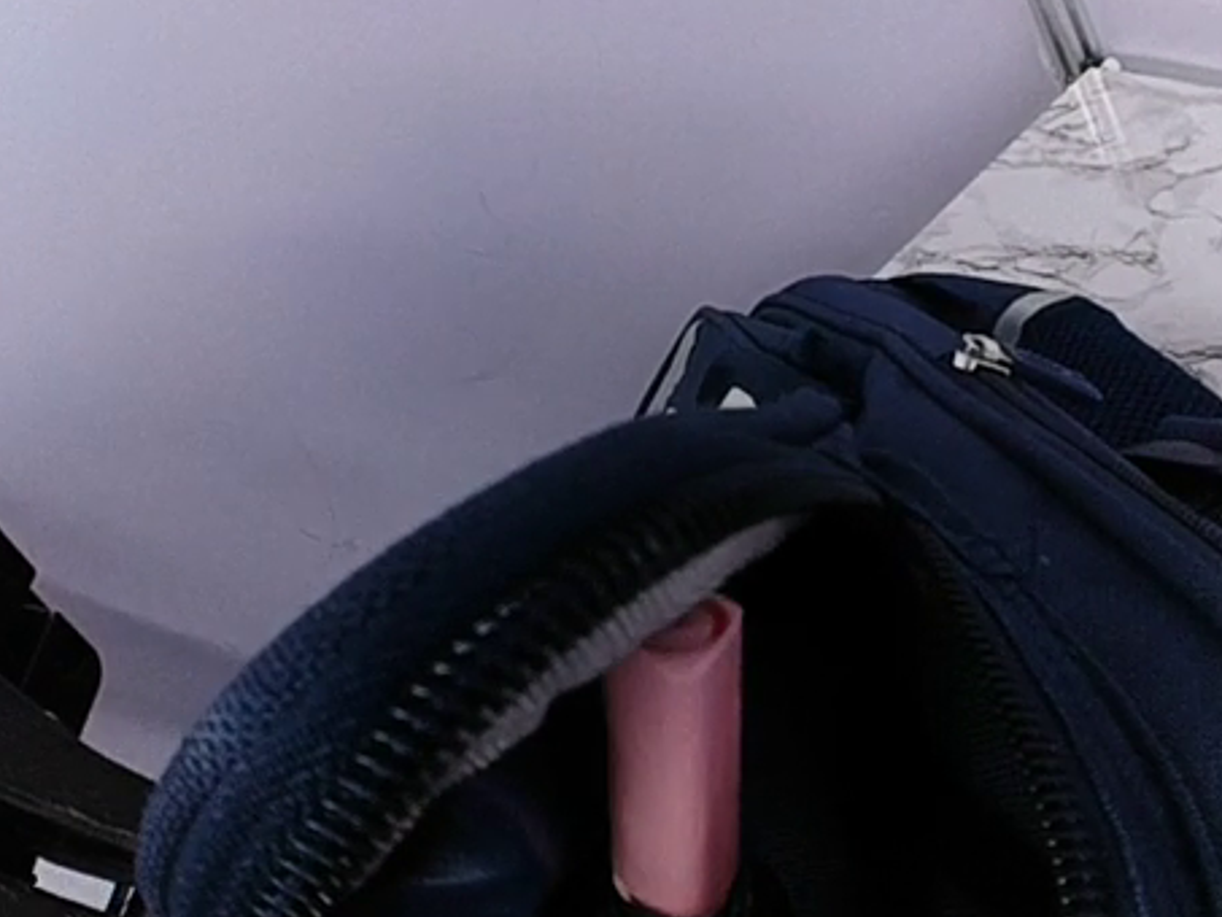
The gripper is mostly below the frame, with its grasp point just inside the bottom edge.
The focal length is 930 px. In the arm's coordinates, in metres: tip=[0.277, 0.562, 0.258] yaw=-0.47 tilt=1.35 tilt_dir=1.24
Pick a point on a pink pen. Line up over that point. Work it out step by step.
Pink pen: at (678, 759)
Going straight down, the gripper lands at: (665, 914)
Error right in the picture ≈ 0.017 m
Error up in the picture ≈ 0.002 m
Picture right, in the arm's axes = (cos(yaw), sin(yaw)) = (cos(-0.47), sin(-0.47)) = (0.892, -0.453)
Picture up, in the arm's axes = (-sin(yaw), cos(yaw)) = (0.453, 0.892)
Move = error right * picture right + error up * picture up = 0.017 * (0.892, -0.453) + 0.002 * (0.453, 0.892) = (0.016, -0.006) m
Goal = tip + move = (0.277, 0.562) + (0.016, -0.006) = (0.293, 0.556) m
Length of the move = sqrt(0.016^2 + (-0.006)^2) = 0.017 m
Lined up before the move (within 0.02 m)? 0.017 < 0.02, so yes
